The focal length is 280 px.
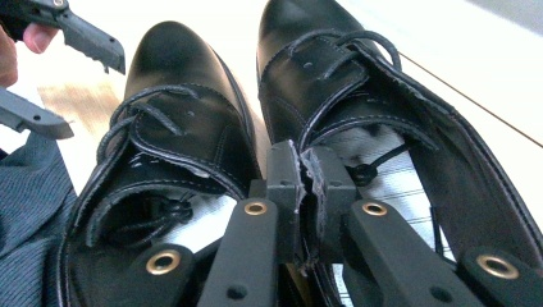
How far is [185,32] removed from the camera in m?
0.206

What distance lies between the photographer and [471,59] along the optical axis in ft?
0.707

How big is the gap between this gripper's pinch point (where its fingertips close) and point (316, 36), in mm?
103

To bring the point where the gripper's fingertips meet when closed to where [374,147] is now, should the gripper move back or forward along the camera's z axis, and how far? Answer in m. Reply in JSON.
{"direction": "forward", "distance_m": 0.082}

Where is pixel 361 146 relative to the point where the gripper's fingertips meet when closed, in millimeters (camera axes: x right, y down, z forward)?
(55, -11, 83)

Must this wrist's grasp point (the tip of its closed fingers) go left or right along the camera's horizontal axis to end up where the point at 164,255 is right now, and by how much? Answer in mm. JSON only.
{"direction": "left", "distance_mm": 32}

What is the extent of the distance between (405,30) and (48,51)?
1.210 feet

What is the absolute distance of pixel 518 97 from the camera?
196 mm

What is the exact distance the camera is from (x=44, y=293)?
0.720ft

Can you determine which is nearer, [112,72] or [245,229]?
[245,229]

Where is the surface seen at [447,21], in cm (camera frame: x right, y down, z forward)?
(15.1, -11.3, 23.5)

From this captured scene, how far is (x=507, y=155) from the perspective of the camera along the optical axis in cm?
18.2

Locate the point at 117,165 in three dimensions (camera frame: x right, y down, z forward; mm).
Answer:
(-58, 5, 104)

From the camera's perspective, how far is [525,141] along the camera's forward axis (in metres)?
0.184

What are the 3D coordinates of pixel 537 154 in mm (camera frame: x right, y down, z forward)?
(173, 1, 180)

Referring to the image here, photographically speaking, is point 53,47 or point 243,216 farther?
point 53,47

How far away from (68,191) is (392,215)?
293mm

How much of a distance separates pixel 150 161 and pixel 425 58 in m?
0.223

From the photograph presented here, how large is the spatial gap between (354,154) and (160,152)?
0.461 ft

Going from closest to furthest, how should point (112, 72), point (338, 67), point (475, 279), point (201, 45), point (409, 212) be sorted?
point (475, 279) → point (338, 67) → point (409, 212) → point (201, 45) → point (112, 72)

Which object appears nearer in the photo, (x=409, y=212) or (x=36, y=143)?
(x=409, y=212)

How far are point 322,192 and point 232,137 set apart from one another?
0.139 ft

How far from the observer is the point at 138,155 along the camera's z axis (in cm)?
10.5

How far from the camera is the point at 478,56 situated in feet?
0.706

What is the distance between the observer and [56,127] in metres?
0.143

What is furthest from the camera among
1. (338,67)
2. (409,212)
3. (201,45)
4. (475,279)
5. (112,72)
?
(112,72)

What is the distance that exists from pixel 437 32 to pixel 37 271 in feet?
1.248
